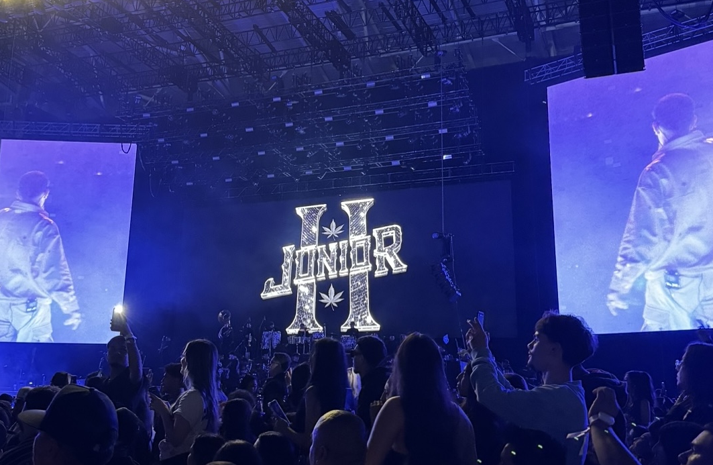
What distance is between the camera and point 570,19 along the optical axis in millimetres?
11348

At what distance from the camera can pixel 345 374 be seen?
3336mm

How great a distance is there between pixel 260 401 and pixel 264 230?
10.2 metres

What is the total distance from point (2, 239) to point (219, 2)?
6.61 metres

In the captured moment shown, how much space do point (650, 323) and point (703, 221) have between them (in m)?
1.60

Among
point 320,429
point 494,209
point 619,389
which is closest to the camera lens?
point 320,429

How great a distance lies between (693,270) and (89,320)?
1106 centimetres

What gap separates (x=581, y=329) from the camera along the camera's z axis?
2.70 metres

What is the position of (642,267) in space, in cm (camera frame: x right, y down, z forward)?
(418, 51, 966)

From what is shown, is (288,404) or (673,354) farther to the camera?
(673,354)

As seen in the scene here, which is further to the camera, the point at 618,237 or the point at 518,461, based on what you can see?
the point at 618,237

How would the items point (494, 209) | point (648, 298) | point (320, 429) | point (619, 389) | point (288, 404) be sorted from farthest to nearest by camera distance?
1. point (494, 209)
2. point (648, 298)
3. point (288, 404)
4. point (619, 389)
5. point (320, 429)

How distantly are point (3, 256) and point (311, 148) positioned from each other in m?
6.70

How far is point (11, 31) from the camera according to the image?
1292cm

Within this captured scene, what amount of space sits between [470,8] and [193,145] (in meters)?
6.23

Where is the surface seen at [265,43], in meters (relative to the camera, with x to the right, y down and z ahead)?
(-1.89, -3.90, 13.80)

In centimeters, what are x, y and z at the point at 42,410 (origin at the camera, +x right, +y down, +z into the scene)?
(-118, 67, 249)

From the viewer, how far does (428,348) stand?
8.40 feet

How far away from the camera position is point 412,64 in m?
13.0

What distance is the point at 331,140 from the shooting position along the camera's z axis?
13.3 metres

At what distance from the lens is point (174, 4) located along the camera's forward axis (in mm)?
11862

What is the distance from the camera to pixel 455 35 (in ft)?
42.0

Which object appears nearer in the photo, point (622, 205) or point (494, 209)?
point (622, 205)
